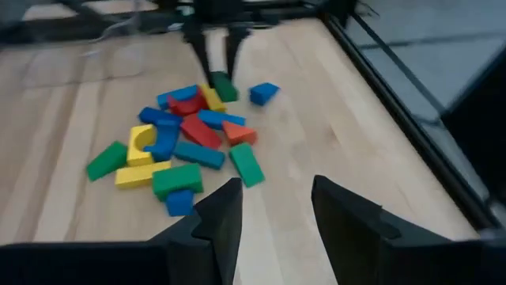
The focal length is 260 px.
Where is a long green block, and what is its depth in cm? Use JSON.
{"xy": [176, 178], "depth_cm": 32.4}
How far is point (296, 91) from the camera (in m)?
0.473
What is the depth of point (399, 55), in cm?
202.2
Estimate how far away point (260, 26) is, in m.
0.362
